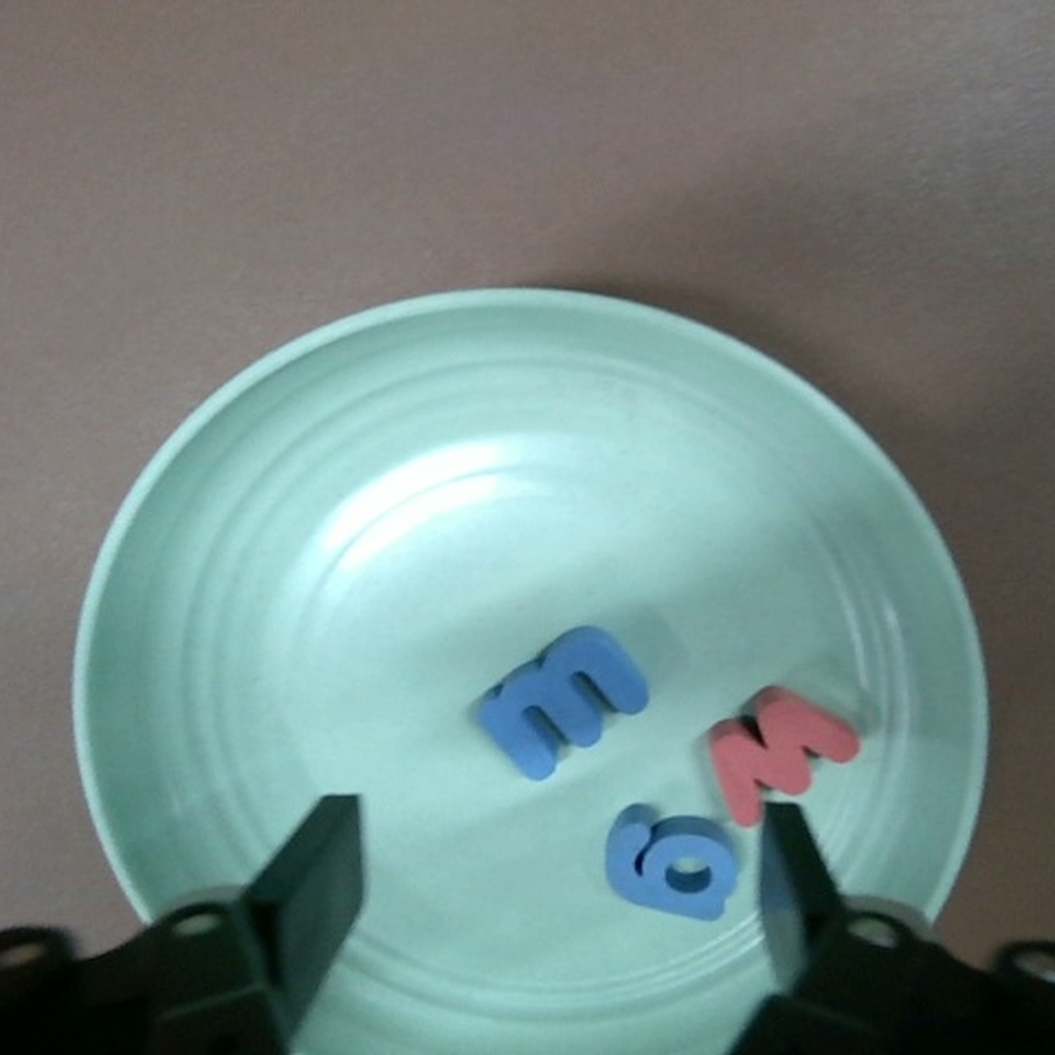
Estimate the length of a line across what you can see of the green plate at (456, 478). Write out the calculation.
True span: about 19.4 cm
Opposite edges: (75, 672), (981, 672)
Apparent span = 981 - 75 = 906 px
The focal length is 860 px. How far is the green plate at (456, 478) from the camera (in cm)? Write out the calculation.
Distance = focal length * true span / apparent span = 860 * 19.4 / 906 = 18.4 cm
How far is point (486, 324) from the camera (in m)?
0.17
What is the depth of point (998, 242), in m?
0.19
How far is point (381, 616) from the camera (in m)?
0.20
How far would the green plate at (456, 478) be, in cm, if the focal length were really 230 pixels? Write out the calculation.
Distance = focal length * true span / apparent span = 230 * 19.4 / 906 = 4.9 cm
